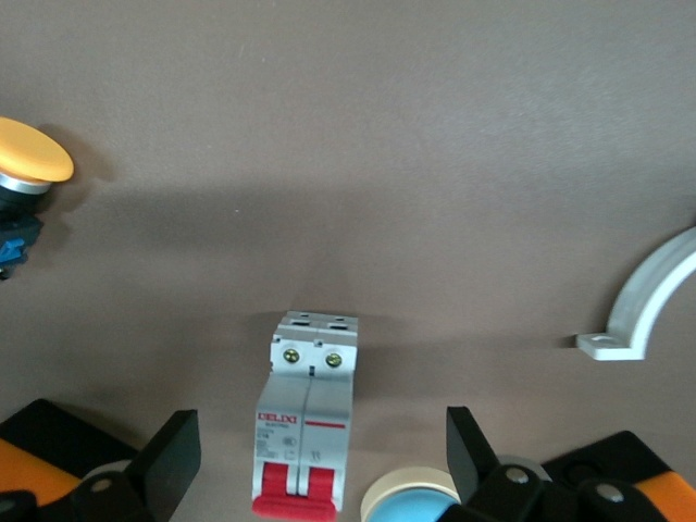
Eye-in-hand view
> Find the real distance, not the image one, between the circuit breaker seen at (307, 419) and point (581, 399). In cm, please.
Best guess: 15.1 centimetres.
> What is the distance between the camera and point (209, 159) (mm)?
I'd estimate 199 millimetres.
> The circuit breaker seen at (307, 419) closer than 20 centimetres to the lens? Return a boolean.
True
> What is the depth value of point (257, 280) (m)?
Close to 0.211 metres.
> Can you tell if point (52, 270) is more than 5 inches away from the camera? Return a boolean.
True
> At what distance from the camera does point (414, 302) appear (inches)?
About 8.3 inches.
